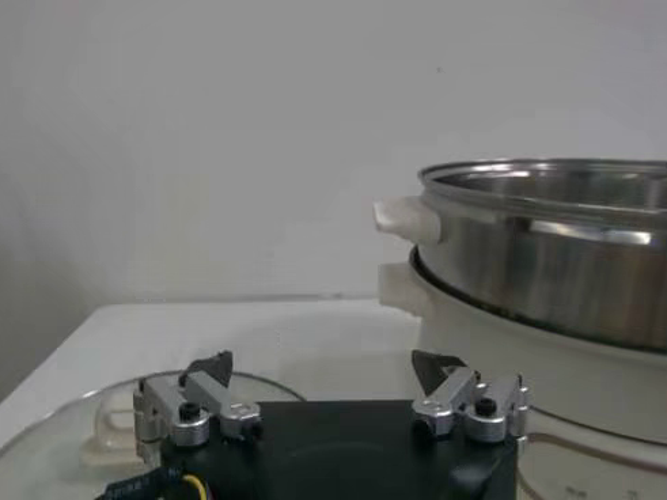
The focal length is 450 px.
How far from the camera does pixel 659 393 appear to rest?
9.52 inches

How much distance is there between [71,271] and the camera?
0.64m

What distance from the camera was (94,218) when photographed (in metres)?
0.63

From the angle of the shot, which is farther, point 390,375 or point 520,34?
point 520,34

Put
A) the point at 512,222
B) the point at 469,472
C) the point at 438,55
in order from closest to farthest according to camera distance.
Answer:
the point at 469,472 < the point at 512,222 < the point at 438,55

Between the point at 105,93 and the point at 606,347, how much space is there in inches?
24.51

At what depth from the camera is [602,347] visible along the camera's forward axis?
243 mm

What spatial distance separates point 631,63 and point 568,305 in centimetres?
54.7

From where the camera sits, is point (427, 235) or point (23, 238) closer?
point (427, 235)

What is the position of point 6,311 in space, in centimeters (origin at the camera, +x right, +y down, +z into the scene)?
(-50.9, 9.6, 65.2)

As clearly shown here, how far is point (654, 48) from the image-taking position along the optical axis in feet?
2.08

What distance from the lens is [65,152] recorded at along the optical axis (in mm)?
599

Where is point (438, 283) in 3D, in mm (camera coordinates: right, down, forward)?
(72, 23, 319)

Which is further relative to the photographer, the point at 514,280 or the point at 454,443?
the point at 514,280

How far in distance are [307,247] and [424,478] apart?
1.771ft

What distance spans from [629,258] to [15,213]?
721 millimetres

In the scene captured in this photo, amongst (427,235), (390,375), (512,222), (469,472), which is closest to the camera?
(469,472)

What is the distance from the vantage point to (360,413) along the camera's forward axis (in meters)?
0.17

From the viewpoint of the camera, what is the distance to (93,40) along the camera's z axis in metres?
0.56

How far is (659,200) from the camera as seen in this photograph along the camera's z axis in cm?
44.6

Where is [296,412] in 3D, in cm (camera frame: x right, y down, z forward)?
(-1.4, 6.1, 16.7)

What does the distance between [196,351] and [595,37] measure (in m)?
0.66

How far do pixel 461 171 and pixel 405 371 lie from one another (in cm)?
21.4
